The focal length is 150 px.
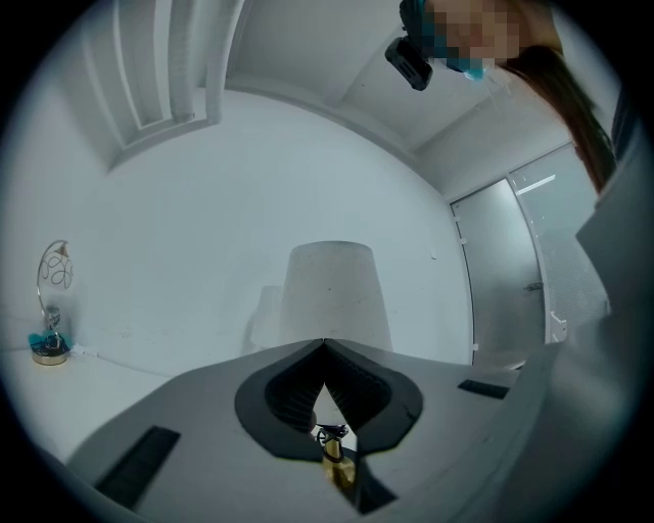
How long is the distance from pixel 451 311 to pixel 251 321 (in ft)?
5.381

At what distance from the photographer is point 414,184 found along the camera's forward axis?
1.412 m

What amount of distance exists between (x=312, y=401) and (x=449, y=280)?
5.665 feet

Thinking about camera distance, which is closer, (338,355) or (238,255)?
(338,355)

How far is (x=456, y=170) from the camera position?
5.444 ft

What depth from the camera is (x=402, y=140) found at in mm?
1911

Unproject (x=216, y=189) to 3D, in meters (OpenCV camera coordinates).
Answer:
(-0.483, -0.315, 0.550)

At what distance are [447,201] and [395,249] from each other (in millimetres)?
1720

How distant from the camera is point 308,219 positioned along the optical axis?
2.365 feet

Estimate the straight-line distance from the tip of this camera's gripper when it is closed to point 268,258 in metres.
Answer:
0.549

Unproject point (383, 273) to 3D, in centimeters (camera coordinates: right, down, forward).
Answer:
(32.9, 6.7, 87.0)

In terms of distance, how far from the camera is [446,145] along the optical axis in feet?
5.619

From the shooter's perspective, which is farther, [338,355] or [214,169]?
[214,169]

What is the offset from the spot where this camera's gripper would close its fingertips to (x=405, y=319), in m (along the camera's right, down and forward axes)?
(0.480, 0.308, 0.769)

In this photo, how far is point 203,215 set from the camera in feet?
1.675

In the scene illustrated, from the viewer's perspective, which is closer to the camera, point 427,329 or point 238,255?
point 238,255

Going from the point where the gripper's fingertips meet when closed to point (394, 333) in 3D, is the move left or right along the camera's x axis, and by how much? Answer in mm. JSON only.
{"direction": "right", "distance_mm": 386}

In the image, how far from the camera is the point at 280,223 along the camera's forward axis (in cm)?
65.4

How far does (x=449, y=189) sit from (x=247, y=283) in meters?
2.666

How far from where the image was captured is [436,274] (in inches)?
46.85

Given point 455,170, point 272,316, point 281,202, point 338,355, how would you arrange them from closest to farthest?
point 338,355 < point 272,316 < point 281,202 < point 455,170

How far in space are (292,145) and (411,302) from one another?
124.9 cm

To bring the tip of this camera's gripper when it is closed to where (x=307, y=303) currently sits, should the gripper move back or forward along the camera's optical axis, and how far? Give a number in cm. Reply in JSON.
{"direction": "forward", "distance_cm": 3.4}

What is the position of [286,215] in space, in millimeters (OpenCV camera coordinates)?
(-186, -214, 676)

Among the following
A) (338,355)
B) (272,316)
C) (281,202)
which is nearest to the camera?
(338,355)

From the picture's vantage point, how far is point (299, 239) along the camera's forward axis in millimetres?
679

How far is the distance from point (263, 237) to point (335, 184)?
0.542 metres
